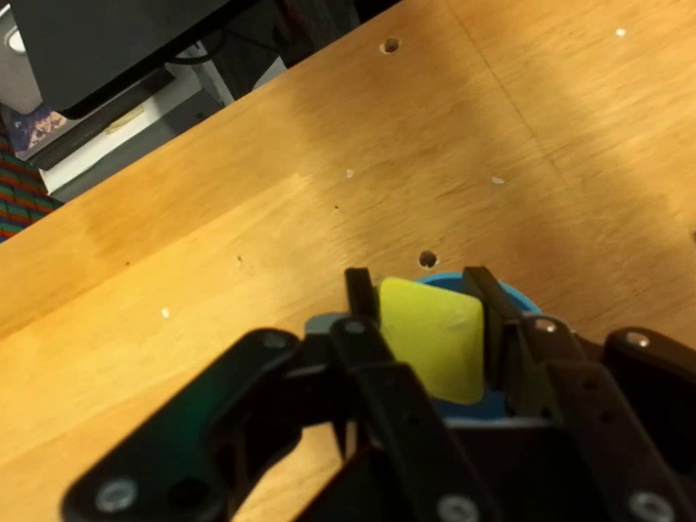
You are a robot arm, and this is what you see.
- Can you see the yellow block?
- Yep.
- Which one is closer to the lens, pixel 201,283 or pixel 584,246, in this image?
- Pixel 584,246.
